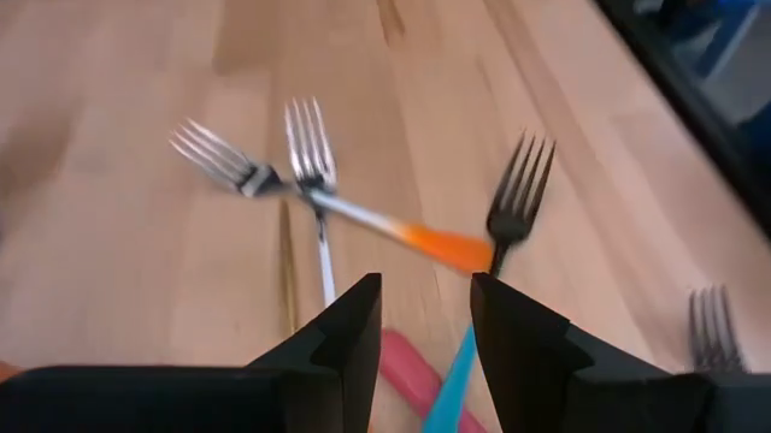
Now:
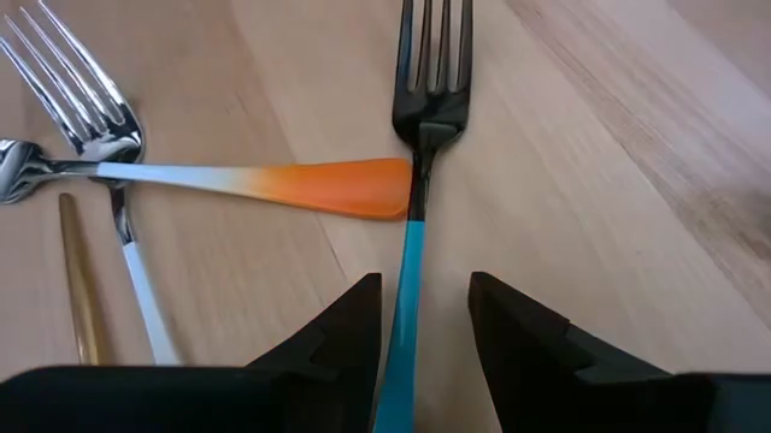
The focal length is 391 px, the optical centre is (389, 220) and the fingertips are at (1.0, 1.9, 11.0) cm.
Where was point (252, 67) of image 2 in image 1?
[409, 160]
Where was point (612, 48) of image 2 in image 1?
[626, 227]
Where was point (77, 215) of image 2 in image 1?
[288, 216]
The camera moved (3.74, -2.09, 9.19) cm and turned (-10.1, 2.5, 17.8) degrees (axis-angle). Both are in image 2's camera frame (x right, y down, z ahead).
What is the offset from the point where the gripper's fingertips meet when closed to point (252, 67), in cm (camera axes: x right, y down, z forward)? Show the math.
Same point in image 1: (409, 160)
Lens distortion: small
Corrected for the turn = (409, 160) rotated by (10.1, -2.5, -17.8) degrees = (362, 87)
Shift in x = 362 − 252 = 110 px
Pixels from centre = 362 − 389 = -27 px
Depth = (focal length × move right − pixels from centre × move ahead) ÷ shift = (391 × 3.74 − (-27) × 9.19) ÷ 110 = (1462.34 − (-248.13)) ÷ 110 = 1710.47 ÷ 110 = 15.5 cm
Right of the camera = (x − centre x) × depth ÷ focal length = (252 − 389) × 15.5 ÷ 391 = -5.4 cm
Down from the camera = (y − centre y) × depth ÷ focal length = (67 − 220) × 15.5 ÷ 391 = -6.1 cm
Offset = (right, down, depth) − fingertips = (-5.4, -6.1, 15.5) − (1.0, 1.9, 11.0) = (-6.4, -8.0, 4.5) cm
Between the fingers? no
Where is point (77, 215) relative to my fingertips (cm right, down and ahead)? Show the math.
Same point in image 1: (288, 216)
Lens distortion: small
Corrected for the turn = (288, 216) rotated by (10.1, -2.5, -17.8) degrees = (262, 182)
Shift in x = 262 − 77 = 185 px
Pixels from centre = 262 − 389 = -127 px
Depth = (focal length × move right − pixels from centre × move ahead) ÷ shift = (391 × 3.74 − (-127) × 9.19) ÷ 185 = (1462.34 − (-1167.13)) ÷ 185 = 2629.47 ÷ 185 = 14.2 cm
Right of the camera ≈ -11.5 cm
Down from the camera ≈ -0.2 cm
Offset = (right, down, depth) − fingertips = (-11.5, -0.2, 14.2) − (1.0, 1.9, 11.0) = (-12.5, -2.1, 3.2) cm
Between the fingers? no
